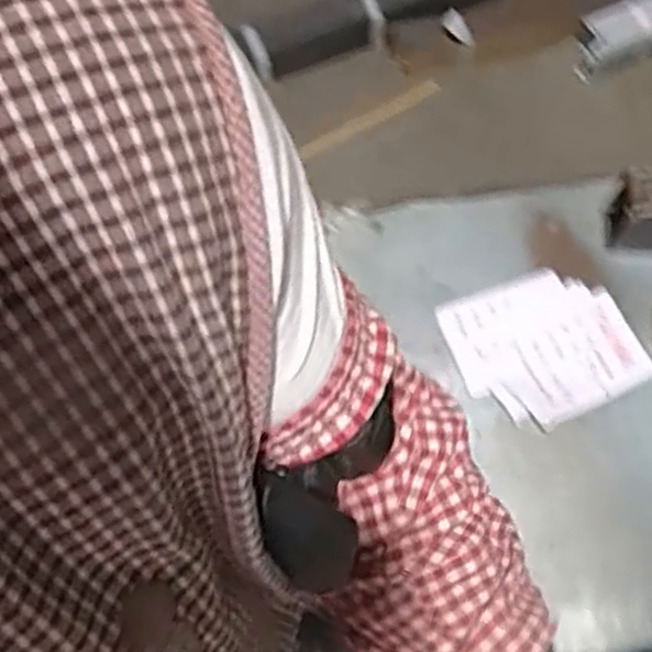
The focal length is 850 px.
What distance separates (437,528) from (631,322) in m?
0.349

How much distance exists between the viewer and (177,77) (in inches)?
8.55

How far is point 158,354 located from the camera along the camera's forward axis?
0.782ft

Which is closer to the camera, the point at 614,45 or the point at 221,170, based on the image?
the point at 221,170

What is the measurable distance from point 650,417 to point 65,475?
530 mm

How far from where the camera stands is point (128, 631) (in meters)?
0.266

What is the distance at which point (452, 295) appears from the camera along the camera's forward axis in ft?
2.263

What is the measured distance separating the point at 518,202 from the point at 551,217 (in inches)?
1.22

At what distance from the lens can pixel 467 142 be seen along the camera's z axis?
166.9cm

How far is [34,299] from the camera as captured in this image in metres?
0.214

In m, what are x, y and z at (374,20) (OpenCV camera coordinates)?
(0.098, -0.619, 1.688)

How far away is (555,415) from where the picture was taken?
2.138 ft

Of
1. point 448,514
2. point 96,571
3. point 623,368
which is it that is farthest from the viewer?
point 623,368

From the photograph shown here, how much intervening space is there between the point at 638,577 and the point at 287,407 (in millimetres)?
409

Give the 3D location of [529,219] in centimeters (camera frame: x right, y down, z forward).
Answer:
(17.4, -9.1, 71.2)

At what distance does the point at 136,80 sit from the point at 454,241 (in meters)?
0.517

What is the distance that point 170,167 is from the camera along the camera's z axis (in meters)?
0.219

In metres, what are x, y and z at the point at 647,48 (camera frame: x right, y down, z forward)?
(0.642, -0.554, 1.634)

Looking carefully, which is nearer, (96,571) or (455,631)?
(96,571)

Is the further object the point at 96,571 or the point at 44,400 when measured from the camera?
the point at 96,571

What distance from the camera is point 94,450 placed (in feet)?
0.760

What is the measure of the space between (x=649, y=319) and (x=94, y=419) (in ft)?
1.797

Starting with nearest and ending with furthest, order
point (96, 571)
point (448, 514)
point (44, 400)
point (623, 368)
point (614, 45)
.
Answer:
1. point (44, 400)
2. point (96, 571)
3. point (448, 514)
4. point (623, 368)
5. point (614, 45)
